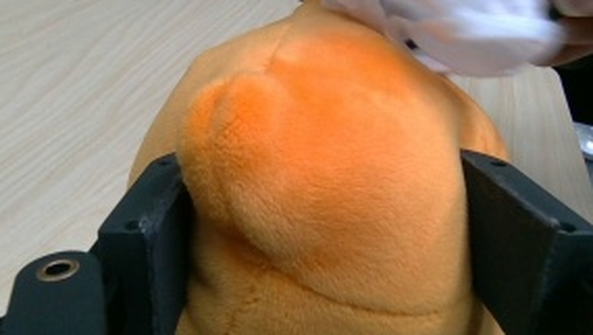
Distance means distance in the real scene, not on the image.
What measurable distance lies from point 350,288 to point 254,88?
0.121ft

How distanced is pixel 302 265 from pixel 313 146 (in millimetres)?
19

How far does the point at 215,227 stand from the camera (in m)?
0.077

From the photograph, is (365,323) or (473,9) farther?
(473,9)

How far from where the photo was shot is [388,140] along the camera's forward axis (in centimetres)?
7.8

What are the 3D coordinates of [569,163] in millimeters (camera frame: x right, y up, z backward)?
(181, 3, -304)

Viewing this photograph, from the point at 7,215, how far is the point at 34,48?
0.169m

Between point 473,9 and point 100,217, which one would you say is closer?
point 473,9

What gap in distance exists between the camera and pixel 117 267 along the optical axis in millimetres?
67

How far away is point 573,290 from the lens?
0.070 metres

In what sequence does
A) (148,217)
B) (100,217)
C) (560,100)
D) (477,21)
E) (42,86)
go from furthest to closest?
(560,100) → (42,86) → (100,217) → (477,21) → (148,217)

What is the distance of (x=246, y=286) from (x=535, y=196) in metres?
0.051

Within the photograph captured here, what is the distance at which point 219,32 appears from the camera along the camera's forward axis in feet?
1.250

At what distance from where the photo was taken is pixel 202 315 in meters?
0.077

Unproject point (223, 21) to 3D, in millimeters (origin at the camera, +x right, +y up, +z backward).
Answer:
(-65, 131, -399)

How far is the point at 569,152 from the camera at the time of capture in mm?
314

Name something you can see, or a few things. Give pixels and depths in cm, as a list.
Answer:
- round orange plush toy (313, 215): 7.2 cm

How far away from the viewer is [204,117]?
0.077 m
